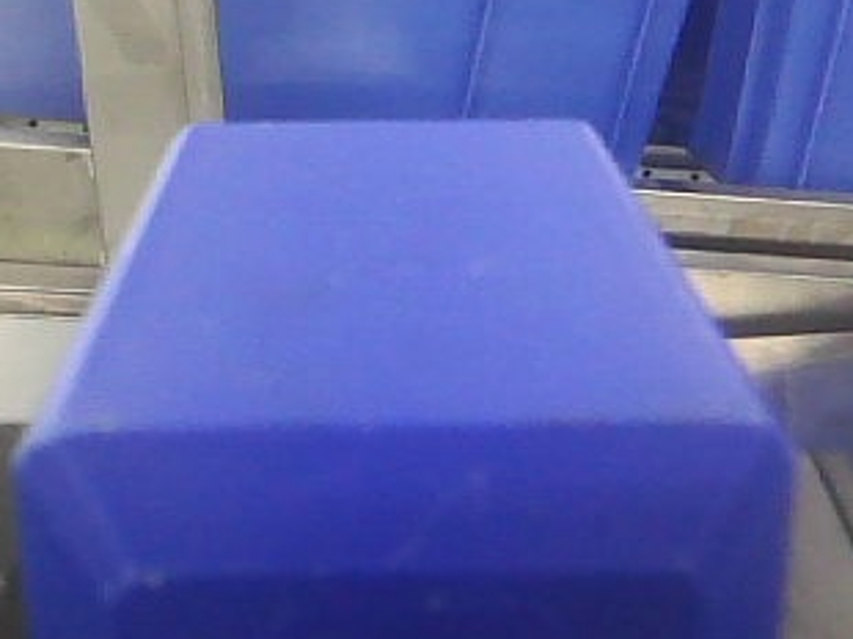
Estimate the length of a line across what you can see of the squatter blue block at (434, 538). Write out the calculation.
Physical size ≈ 4.2 cm
Edge pixels: (23, 538), (788, 538)
Apparent size = 788 − 23 = 765 px
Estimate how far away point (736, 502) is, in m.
0.072
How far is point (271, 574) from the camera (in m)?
0.073
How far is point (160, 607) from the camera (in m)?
0.073
